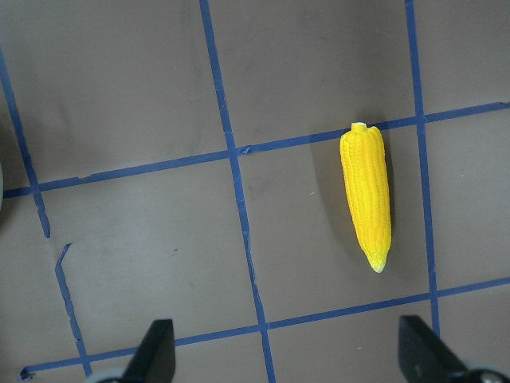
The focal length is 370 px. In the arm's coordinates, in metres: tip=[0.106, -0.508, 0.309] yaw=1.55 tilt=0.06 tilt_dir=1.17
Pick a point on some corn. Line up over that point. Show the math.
Corn: at (362, 145)
Spot straight below the gripper: (255, 207)
Error right in the image ≈ 0.122 m
Error up in the image ≈ 0.075 m
Image right, in the arm's axes = (cos(yaw), sin(yaw)) = (cos(1.55), sin(1.55)) = (0.021, 1.000)
Image up, in the arm's axes = (-sin(yaw), cos(yaw)) = (-1.000, 0.021)
Move = error right * image right + error up * image up = 0.122 * (0.021, 1.000) + 0.075 * (-1.000, 0.021) = (-0.072, 0.124) m
Goal = tip + move = (0.106, -0.508) + (-0.072, 0.124) = (0.034, -0.384) m
Length of the move = sqrt((-0.072)^2 + 0.124^2) = 0.143 m
Lined up to begin with (within 0.02 m)? 0.143 >= 0.02, so no
